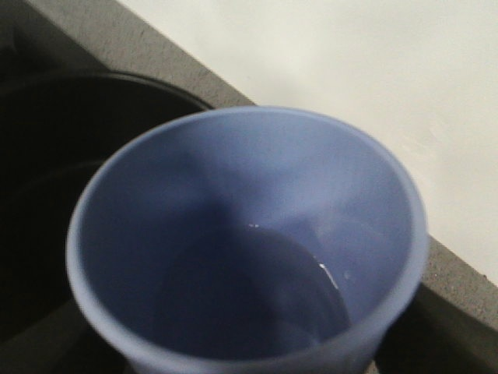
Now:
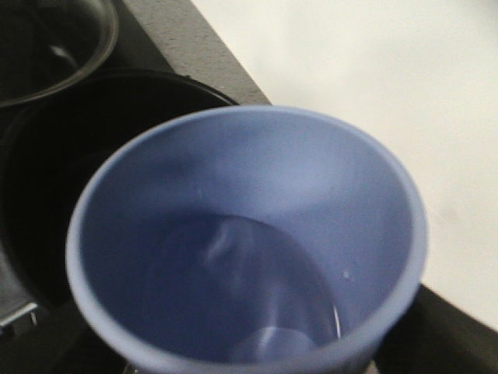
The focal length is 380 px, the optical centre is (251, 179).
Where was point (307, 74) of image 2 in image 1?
[253, 39]
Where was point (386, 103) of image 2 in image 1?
[336, 43]
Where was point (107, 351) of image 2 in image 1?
on the gripper
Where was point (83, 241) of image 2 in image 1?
on the gripper
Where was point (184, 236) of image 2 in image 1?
hidden
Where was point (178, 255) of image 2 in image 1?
hidden
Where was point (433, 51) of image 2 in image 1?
out of view
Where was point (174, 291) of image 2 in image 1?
hidden
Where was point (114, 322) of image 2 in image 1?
on the gripper
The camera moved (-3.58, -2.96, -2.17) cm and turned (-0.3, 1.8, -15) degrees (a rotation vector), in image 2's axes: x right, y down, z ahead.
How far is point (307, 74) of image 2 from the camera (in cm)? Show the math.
In image 1: (253, 39)
Lens distortion: small
Without the rotation = (253, 39) rotated by (0.3, -1.8, 15) degrees = (278, 41)
Parallax in y = 41 - 74 = -33 px
Pixels from centre = 41 - 179 = -138 px
Depth = (focal length * move down - pixels from centre * move ahead) / parallax = (380 * (-2.96) - (-138) * (-2.17)) / (-33) = (-1124.8 - 299.46) / (-33) = -1424.26 / (-33) = 43.2 cm
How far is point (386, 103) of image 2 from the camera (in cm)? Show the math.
In image 1: (336, 43)
Lens distortion: small
Without the rotation = (336, 43) rotated by (0.3, -1.8, 15) degrees = (356, 67)
Parallax in y = 67 - 103 = -36 px
Pixels from centre = 67 - 179 = -112 px
Depth = (focal length * move down - pixels from centre * move ahead) / parallax = (380 * (-2.96) - (-112) * (-2.17)) / (-36) = (-1124.8 - 243.04) / (-36) = -1367.84 / (-36) = 38.0 cm
